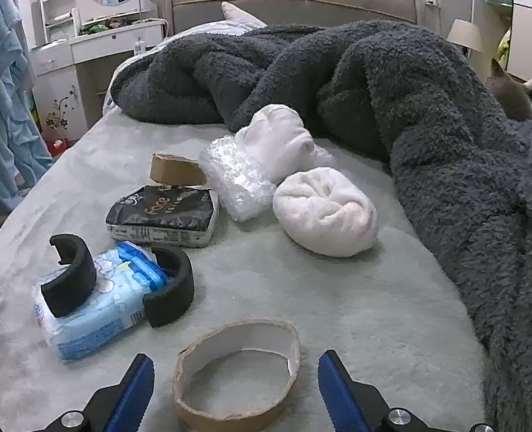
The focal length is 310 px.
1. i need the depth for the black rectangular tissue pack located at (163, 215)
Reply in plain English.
That's 19.8 cm.
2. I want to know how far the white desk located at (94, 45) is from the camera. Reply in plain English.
I'd say 127.7 cm.
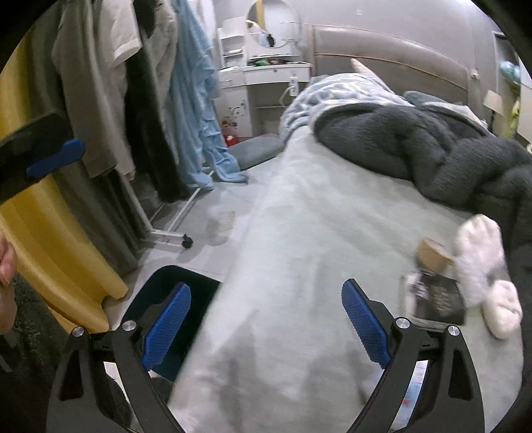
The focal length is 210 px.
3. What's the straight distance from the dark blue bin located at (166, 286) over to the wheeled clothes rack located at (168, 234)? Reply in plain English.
That's roughly 48.9 cm.
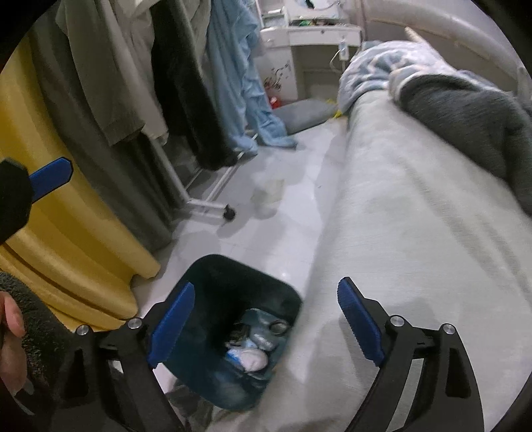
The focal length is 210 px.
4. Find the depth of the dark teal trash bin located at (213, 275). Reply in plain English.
Roughly 39.3 cm from the viewpoint.
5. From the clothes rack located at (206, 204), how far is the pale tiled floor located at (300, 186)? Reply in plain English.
I get 39.3 cm.
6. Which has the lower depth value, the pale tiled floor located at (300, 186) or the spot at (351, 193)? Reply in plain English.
The spot at (351, 193) is closest.
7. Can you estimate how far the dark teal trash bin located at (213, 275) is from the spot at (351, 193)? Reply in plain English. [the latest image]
Around 30.2 cm, point to point.
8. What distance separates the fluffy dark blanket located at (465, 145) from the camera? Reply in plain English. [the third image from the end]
Approximately 21.7 cm.
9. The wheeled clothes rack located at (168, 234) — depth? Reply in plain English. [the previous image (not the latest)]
84.2 cm or so.
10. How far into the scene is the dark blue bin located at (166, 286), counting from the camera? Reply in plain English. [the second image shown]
I'd estimate 41.2 cm.
